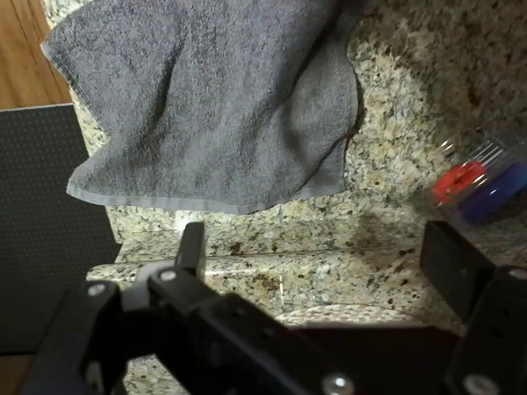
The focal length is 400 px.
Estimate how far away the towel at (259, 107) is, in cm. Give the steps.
Actual size ~ 35.1 cm
Edges: (87, 107), (358, 107)
Apparent size = 358 - 87 = 271 px
Distance = focal length * actual size / apparent size = 400 * 35.1 / 271 = 51.8 cm
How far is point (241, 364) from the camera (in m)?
0.083
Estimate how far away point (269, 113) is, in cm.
48.9
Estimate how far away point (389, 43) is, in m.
0.479
